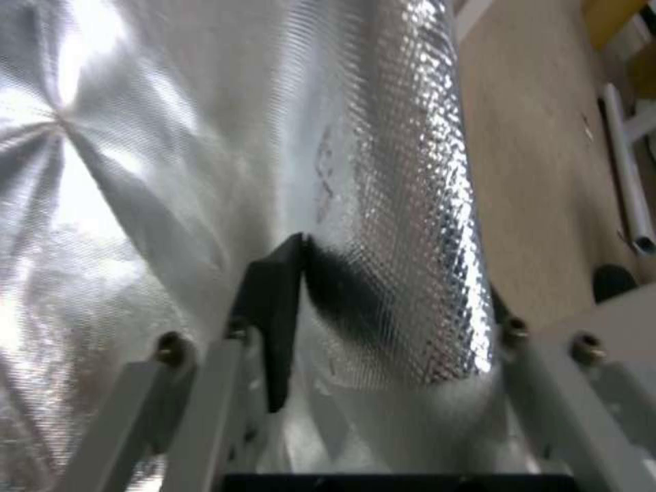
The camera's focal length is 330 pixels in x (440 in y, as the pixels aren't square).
Q1. From where the camera is, is the point at (50, 330) the more distant one compared to the point at (79, 141)?
A: Yes
B: No
A1. B: No

Q2. farther from camera: the point at (4, 186) or the point at (536, 159)?
A: the point at (536, 159)
B: the point at (4, 186)
A2. A: the point at (536, 159)

Q3. The point at (575, 203) is how far from the camera?
A: 723 mm
B: 434 mm
A3. A: 723 mm

Q4. What distance separates the point at (88, 138) from the camera?
A: 257 mm
B: 167 mm
A4. A: 257 mm

Q5. how far is the point at (575, 203) from the point at (50, 330) in real life
A: 595 mm
B: 893 mm
A5. B: 893 mm

